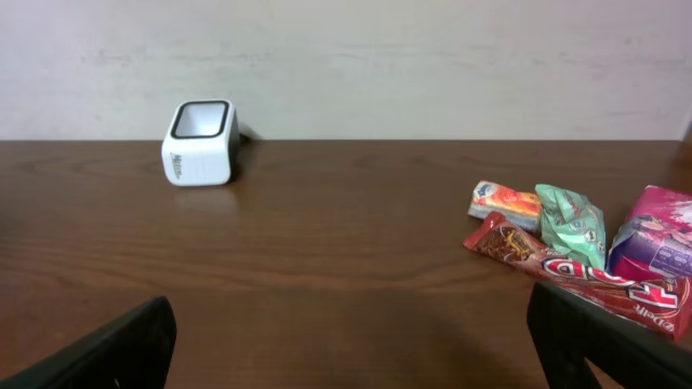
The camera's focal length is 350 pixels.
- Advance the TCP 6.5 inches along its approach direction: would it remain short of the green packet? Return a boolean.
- True
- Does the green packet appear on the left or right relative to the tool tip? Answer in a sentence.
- Pretty sure it's right.
